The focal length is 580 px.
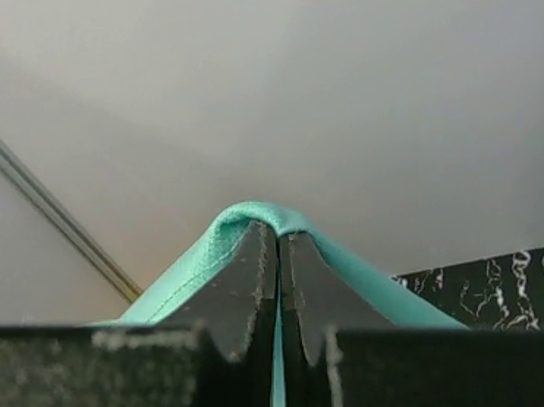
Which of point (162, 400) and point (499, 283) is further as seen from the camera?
point (499, 283)

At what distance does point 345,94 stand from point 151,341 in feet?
2.549

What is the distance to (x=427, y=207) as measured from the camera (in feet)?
2.930

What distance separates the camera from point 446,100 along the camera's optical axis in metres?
0.755

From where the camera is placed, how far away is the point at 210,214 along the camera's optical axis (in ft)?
3.380

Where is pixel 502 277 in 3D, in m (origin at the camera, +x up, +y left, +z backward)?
(-0.114, -0.357, -0.892)

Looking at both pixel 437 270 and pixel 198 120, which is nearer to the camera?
pixel 198 120

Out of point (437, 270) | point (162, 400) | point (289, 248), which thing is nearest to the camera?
point (162, 400)

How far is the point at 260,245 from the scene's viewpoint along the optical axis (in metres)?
0.120

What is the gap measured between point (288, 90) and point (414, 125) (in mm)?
184

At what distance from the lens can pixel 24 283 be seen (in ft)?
3.425

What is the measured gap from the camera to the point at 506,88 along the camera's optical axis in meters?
0.721

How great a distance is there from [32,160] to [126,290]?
0.341 m

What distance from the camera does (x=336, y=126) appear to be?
0.828 meters

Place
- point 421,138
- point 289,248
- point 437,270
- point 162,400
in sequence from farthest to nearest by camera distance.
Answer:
point 437,270 → point 421,138 → point 289,248 → point 162,400

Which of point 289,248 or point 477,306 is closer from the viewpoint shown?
point 289,248

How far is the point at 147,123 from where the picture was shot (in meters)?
0.915

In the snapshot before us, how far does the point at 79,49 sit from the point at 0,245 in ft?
1.299

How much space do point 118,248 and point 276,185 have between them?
0.406 m

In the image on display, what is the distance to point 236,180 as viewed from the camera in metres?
0.954

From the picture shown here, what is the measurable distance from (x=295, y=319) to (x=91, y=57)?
2.780ft

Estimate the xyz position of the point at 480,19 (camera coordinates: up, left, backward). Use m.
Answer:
(0.221, -0.251, -0.667)

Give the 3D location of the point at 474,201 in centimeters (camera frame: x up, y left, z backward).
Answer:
(0.4, -30.6, -86.3)
